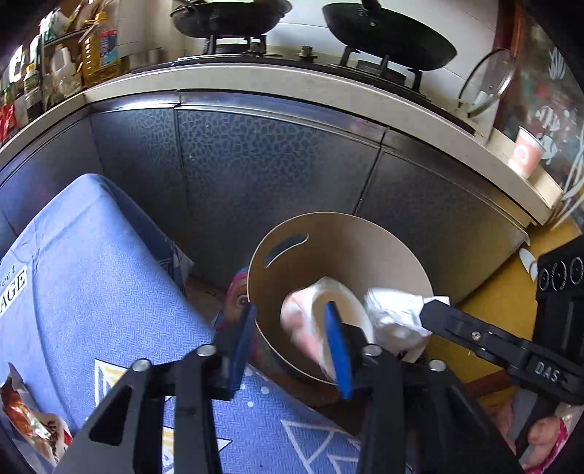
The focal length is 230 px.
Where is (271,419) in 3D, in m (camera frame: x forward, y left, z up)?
(0.103, 0.010, -0.098)

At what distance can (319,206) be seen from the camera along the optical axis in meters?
0.40

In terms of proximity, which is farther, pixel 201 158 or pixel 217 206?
pixel 217 206

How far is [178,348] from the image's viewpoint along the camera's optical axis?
0.12 meters

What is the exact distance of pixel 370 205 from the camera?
0.36 metres

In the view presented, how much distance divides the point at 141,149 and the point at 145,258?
0.43m

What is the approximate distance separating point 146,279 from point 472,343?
0.22 meters

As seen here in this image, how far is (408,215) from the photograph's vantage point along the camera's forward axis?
34.5 cm

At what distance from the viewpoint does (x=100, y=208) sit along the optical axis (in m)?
0.17

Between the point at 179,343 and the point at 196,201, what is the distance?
42.7 cm

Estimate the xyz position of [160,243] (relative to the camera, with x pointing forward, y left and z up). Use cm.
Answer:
(35.2, 22.9, 1.4)

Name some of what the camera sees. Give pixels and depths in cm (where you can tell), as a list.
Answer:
- pale pink paper cup [310, 321]
- blue patterned cloth [108, 291]: 13.3 cm
- orange snack wrapper [33, 422]
- crumpled white tissue [394, 314]
- tan round bin [365, 240]: 29.3 cm

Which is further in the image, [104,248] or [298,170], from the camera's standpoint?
[298,170]

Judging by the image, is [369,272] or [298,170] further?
[298,170]

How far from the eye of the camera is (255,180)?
398 millimetres

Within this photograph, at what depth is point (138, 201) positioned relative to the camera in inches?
21.86

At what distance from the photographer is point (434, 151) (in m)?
0.25

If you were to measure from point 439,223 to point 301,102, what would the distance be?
30.3 cm
